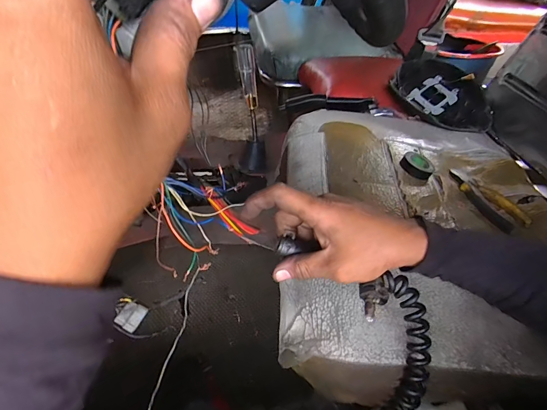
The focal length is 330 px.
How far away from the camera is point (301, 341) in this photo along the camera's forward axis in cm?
34.3

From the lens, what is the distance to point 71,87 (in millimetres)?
101

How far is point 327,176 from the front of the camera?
48.8 centimetres

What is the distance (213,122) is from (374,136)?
0.88 metres

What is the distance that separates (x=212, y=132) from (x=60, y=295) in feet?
3.94

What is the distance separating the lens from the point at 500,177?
54.1 centimetres

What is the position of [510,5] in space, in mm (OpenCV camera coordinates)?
(965, -810, 1241)

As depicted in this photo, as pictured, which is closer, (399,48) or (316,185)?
(316,185)

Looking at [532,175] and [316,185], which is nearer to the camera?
[316,185]

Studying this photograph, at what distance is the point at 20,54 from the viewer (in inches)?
3.70

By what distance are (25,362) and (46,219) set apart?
0.150 feet

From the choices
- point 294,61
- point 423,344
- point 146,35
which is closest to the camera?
point 146,35

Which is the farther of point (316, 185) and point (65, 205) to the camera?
point (316, 185)

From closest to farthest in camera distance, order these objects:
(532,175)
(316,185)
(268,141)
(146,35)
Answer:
(146,35) → (316,185) → (532,175) → (268,141)

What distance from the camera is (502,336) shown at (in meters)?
0.32

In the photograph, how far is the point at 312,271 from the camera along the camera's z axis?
28.8 centimetres

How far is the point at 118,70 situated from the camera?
0.11m

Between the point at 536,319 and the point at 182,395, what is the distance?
535mm

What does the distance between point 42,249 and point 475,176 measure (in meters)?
0.60

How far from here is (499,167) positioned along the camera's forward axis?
55.4cm

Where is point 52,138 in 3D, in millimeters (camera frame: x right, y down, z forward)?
(-66, -20, 104)

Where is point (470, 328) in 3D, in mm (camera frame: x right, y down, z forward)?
(206, 129, 323)

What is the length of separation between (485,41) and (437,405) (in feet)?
3.97
